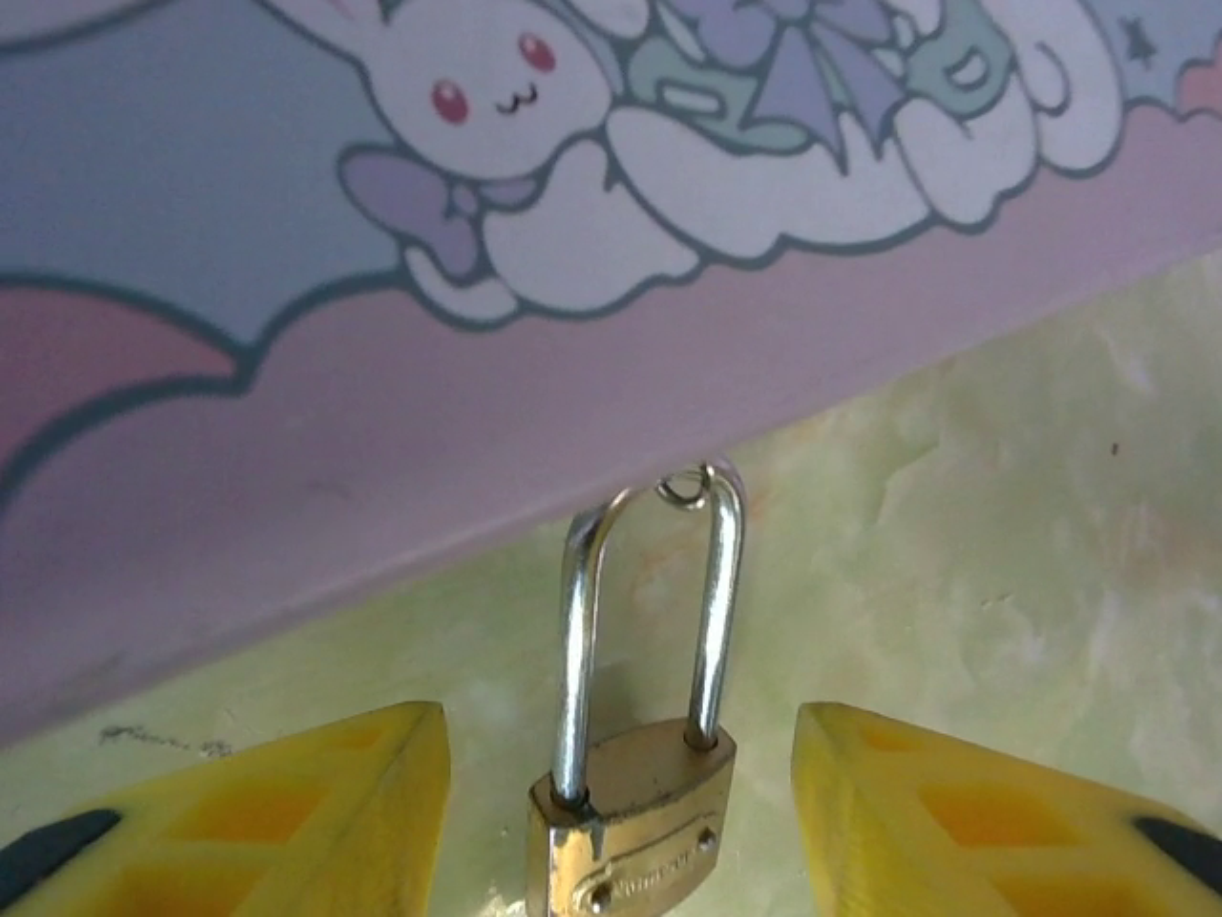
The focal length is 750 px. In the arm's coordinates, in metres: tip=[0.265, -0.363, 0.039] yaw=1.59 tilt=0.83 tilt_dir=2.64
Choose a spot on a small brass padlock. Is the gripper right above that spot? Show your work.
Small brass padlock: pixel (631, 835)
Going straight down, the gripper lands at: (545, 674)
Gap right in the image ≈ 0.005 m
Gap up in the image ≈ -0.019 m
Image right, in the arm's axes = (cos(yaw), sin(yaw)) = (cos(1.59), sin(1.59)) = (-0.019, 1.000)
Image up, in the arm's axes = (-sin(yaw), cos(yaw)) = (-1.000, -0.019)
Move = gap right * image right + gap up * image up = 0.005 * (-0.019, 1.000) + (-0.019) * (-1.000, -0.019) = (0.019, 0.005) m
Goal = tip + move = (0.265, -0.363) + (0.019, 0.005) = (0.284, -0.358) m
Length of the move = sqrt(0.019^2 + 0.005^2) = 0.01965 m
Lined up (within 0.02 m)? 0.01965 < 0.02, so yes
